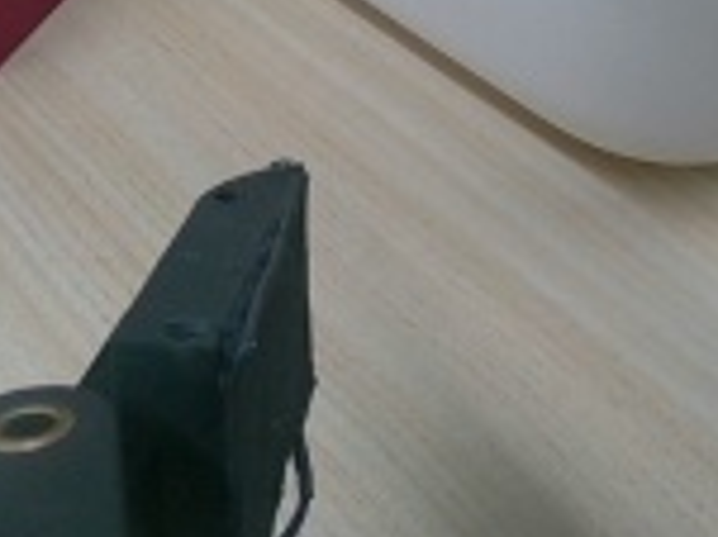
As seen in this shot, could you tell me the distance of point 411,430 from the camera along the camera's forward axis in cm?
14.9

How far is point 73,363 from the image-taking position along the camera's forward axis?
0.537ft

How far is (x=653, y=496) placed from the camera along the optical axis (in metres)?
0.138

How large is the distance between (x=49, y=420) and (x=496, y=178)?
10.6 cm

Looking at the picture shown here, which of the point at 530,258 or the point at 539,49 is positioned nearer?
the point at 539,49

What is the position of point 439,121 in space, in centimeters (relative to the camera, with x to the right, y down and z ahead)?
(1.4, -2.5, 17.3)

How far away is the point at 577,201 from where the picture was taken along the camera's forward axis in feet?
0.530

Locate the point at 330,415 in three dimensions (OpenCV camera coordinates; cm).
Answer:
(-0.4, 2.1, 15.2)

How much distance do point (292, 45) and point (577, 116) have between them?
0.206ft

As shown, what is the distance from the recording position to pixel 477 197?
16.5 cm

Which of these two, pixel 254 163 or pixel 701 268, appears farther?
pixel 254 163

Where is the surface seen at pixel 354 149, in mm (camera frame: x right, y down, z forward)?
(0, -20, 173)

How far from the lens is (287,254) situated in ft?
0.299

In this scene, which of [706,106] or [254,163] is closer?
[706,106]

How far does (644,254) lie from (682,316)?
0.011 meters

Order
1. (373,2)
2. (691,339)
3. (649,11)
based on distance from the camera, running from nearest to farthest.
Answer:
(649,11) → (691,339) → (373,2)

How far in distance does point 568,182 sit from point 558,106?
0.064ft

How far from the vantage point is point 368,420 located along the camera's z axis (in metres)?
0.151

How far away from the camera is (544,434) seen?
0.145 metres

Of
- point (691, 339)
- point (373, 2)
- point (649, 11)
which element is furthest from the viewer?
point (373, 2)

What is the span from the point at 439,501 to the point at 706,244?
0.182 ft

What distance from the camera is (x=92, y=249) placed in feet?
0.568
